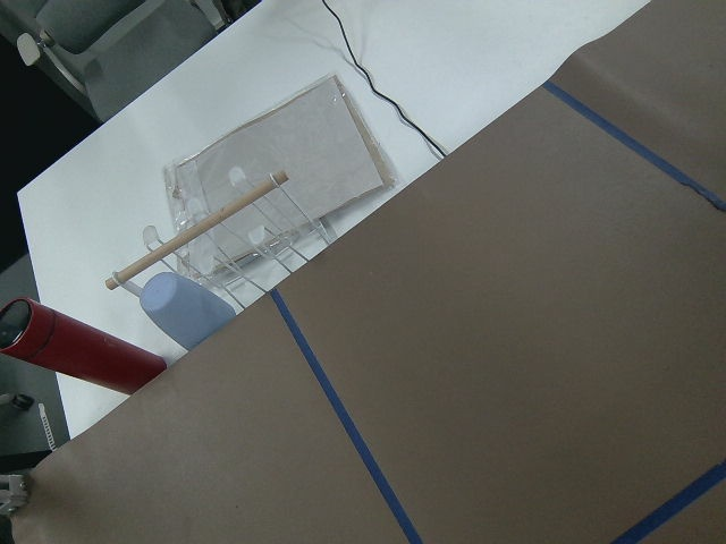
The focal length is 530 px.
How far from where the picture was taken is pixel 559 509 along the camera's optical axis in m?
0.428

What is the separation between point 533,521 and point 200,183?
71.9 cm

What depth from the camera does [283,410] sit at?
0.551 m

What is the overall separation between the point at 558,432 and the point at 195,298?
415 millimetres

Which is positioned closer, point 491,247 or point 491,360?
point 491,360

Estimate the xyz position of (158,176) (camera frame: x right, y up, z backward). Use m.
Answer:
(-0.366, 0.177, -0.942)

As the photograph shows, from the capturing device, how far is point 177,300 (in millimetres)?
606

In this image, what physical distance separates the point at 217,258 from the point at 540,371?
487mm

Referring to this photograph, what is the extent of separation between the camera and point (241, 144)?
90.4 centimetres

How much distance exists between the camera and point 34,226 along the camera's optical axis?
1.002m

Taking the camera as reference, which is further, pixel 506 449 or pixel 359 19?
pixel 359 19

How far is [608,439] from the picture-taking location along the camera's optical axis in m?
0.437

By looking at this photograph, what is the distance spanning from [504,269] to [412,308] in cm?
10.2

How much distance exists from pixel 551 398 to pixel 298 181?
0.509 metres

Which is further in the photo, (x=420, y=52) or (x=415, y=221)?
(x=420, y=52)

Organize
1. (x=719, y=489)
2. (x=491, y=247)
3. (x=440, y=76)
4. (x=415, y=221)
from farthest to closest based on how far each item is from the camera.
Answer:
(x=440, y=76)
(x=415, y=221)
(x=491, y=247)
(x=719, y=489)

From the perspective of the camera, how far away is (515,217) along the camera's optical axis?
55.5 centimetres

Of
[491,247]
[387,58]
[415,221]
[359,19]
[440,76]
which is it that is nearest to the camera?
[491,247]

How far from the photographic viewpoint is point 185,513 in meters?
0.540

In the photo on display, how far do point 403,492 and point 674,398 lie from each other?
0.243m

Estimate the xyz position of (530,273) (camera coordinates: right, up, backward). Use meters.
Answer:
(0.165, 0.001, -0.523)

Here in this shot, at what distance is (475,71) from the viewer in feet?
2.622

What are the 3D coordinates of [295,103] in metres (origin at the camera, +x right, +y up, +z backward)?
(-0.116, 0.293, -0.900)
